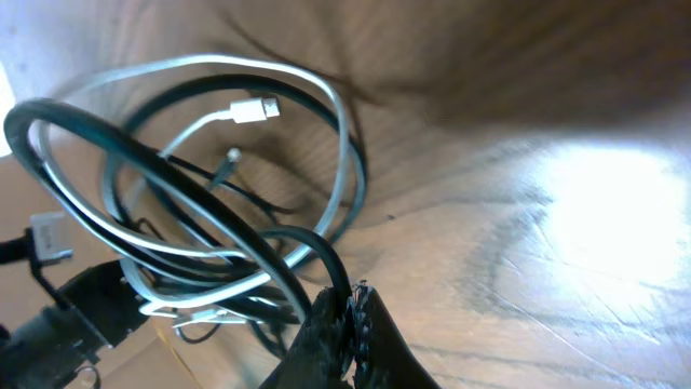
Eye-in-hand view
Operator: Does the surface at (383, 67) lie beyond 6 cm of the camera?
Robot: yes
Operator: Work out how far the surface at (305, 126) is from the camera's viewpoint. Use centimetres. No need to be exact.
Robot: 17 cm
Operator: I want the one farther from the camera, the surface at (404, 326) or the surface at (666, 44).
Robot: the surface at (404, 326)
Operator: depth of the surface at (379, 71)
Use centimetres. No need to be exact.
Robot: 13 cm
